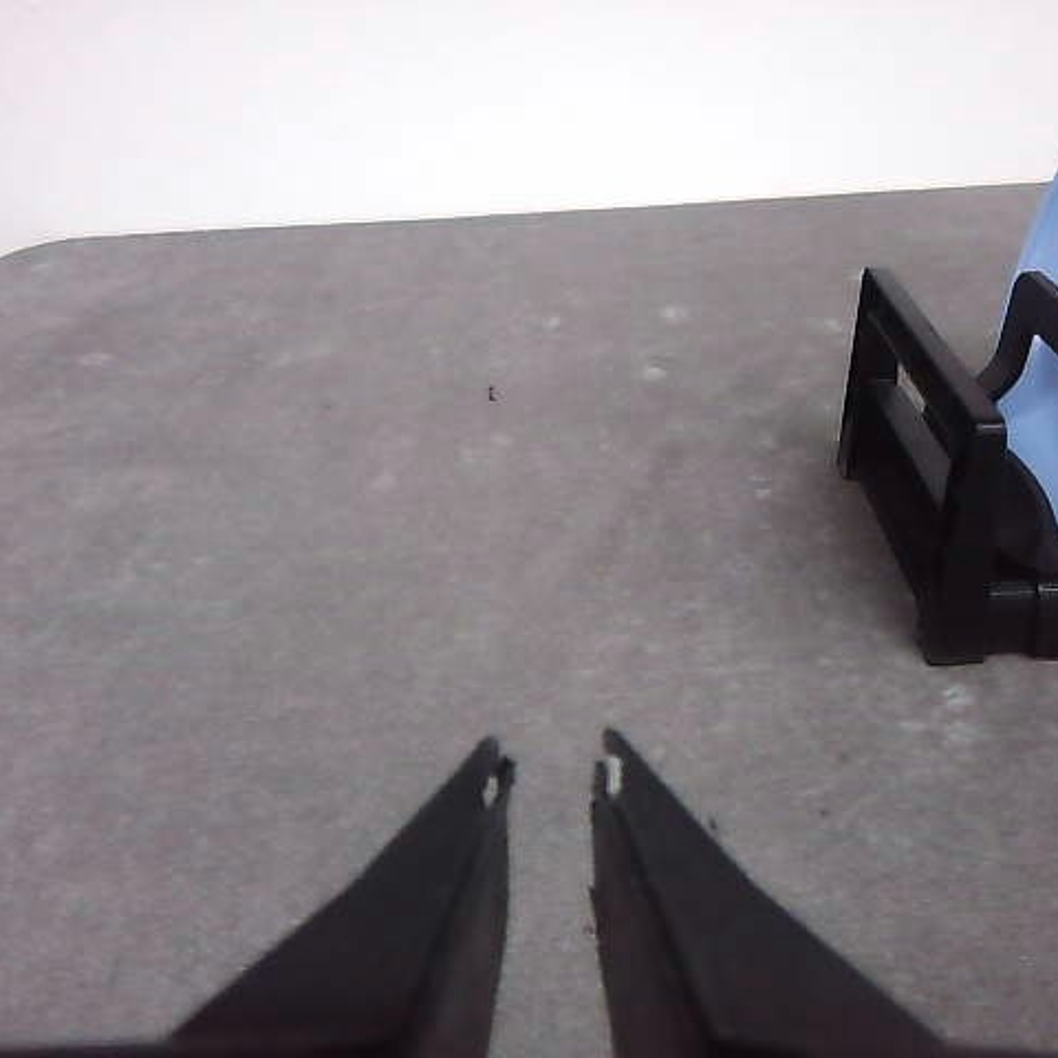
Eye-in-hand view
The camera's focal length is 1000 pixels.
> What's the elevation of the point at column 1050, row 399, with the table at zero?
Measured up from the table, the point at column 1050, row 399 is at 1.1 inches.
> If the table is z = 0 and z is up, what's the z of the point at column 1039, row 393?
Relative to the table, the height of the point at column 1039, row 393 is 1.2 inches.
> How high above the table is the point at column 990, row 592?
The point at column 990, row 592 is 0.9 inches above the table.
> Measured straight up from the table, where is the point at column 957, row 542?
Measured up from the table, the point at column 957, row 542 is at 1.6 inches.
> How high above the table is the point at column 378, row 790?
The point at column 378, row 790 is 0.0 inches above the table.
